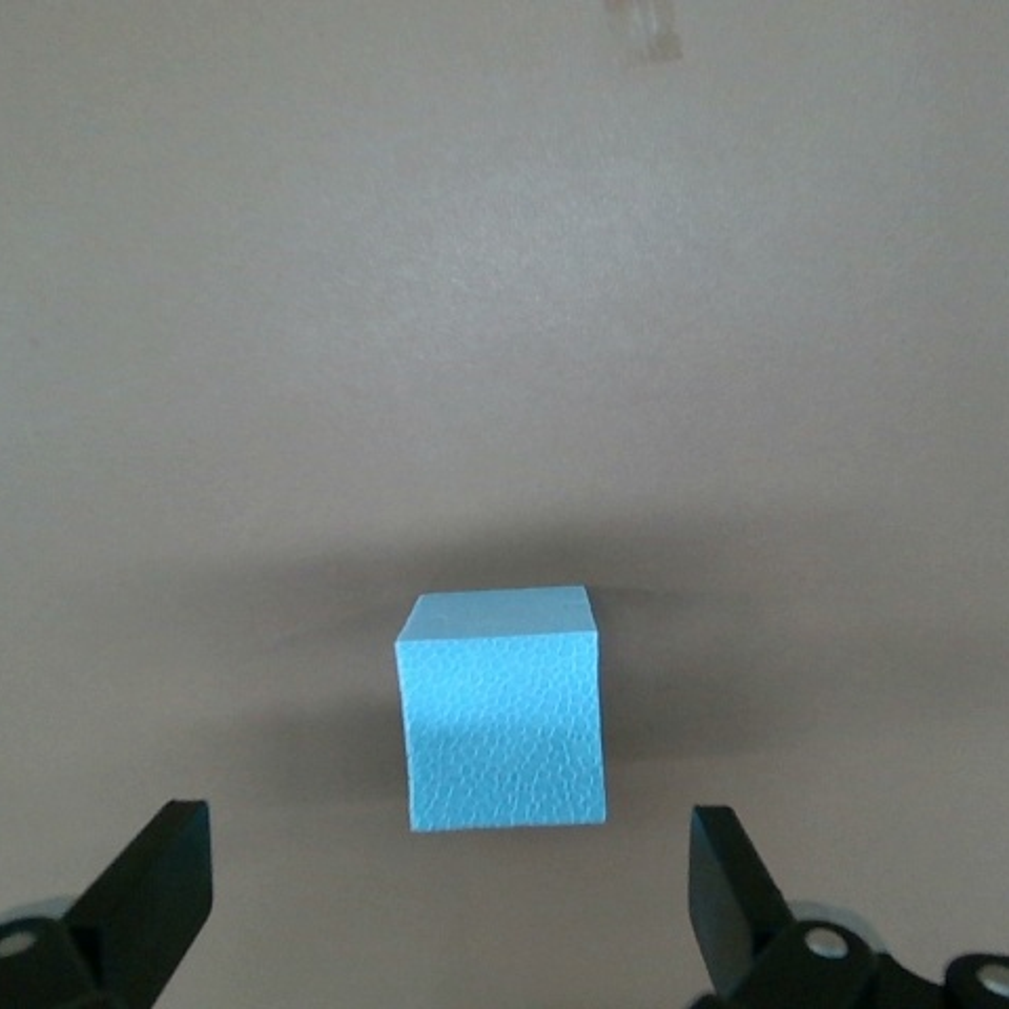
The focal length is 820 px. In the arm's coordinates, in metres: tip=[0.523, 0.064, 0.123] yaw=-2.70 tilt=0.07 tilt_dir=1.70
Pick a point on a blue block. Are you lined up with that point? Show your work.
Blue block: at (501, 694)
Going straight down, the gripper lands at: (468, 726)
Error right in the picture ~ 0.008 m
Error up in the picture ~ 0.008 m
Picture right, in the arm's axes = (cos(yaw), sin(yaw)) = (cos(-2.70), sin(-2.70)) = (-0.904, -0.427)
Picture up, in the arm's axes = (-sin(yaw), cos(yaw)) = (0.427, -0.904)
Move = error right * picture right + error up * picture up = 0.008 * (-0.904, -0.427) + 0.008 * (0.427, -0.904) = (-0.004, -0.011) m
Goal = tip + move = (0.523, 0.064) + (-0.004, -0.011) = (0.519, 0.053) m
Distance to move = sqrt((-0.004)**2 + (-0.011)**2) = 0.012 m
Lined up (within 0.02 m)? 0.012 < 0.02, so yes
